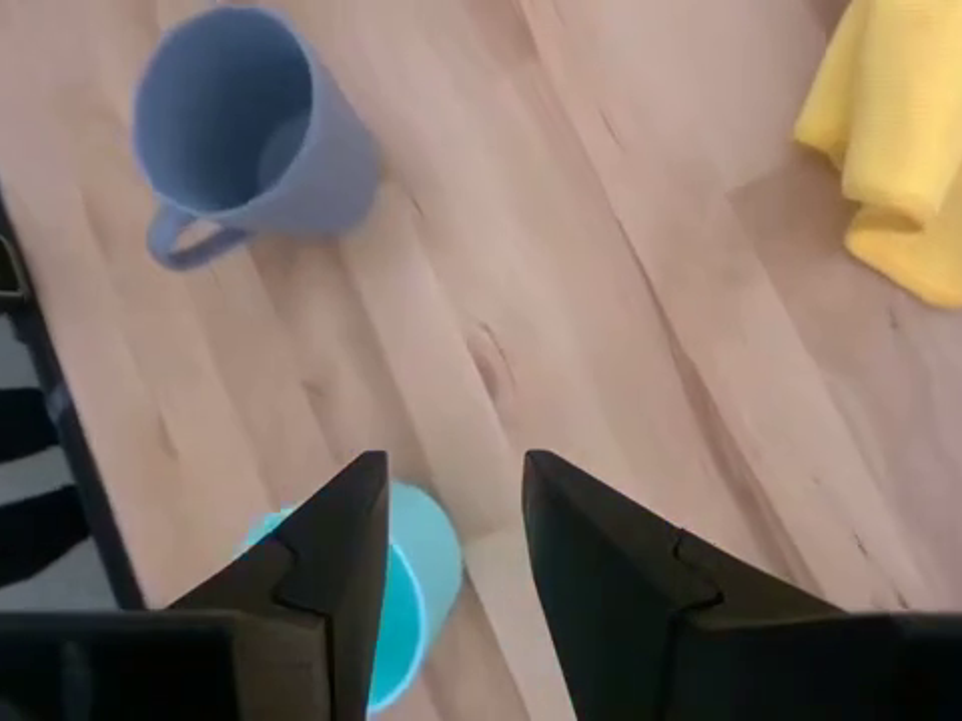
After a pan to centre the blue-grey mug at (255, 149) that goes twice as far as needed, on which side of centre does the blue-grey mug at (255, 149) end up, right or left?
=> right
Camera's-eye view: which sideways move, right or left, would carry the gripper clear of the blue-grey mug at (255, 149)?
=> right
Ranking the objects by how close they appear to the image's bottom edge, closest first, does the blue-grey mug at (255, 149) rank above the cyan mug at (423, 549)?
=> no
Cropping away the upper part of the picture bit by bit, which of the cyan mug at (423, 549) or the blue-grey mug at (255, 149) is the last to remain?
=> the cyan mug
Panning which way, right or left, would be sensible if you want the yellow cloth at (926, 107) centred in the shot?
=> right
